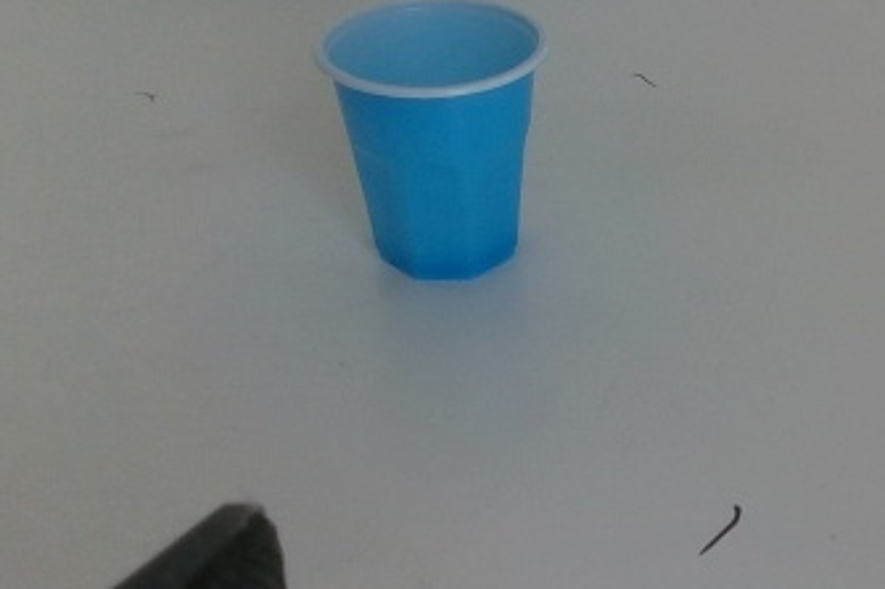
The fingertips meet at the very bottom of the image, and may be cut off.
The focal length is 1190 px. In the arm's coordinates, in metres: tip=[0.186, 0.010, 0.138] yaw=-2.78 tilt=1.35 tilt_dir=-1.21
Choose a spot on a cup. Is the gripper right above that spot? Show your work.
Cup: at (429, 59)
Where the gripper would land: below the picture
Gap right in the picture ≈ -0.062 m
Gap up in the picture ≈ 0.293 m
Picture right, in the arm's axes = (cos(yaw), sin(yaw)) = (cos(-2.78), sin(-2.78)) = (-0.935, -0.354)
Picture up, in the arm's axes = (-sin(yaw), cos(yaw)) = (0.354, -0.935)
Move = gap right * picture right + gap up * picture up = -0.062 * (-0.935, -0.354) + 0.293 * (0.354, -0.935) = (0.162, -0.252) m
Target = tip + move = (0.186, 0.010) + (0.162, -0.252) = (0.348, -0.242) m
Length of the move = sqrt(0.162^2 + (-0.252)^2) = 0.300 m
Lined up (within 0.02 m)? 0.300 >= 0.02, so no
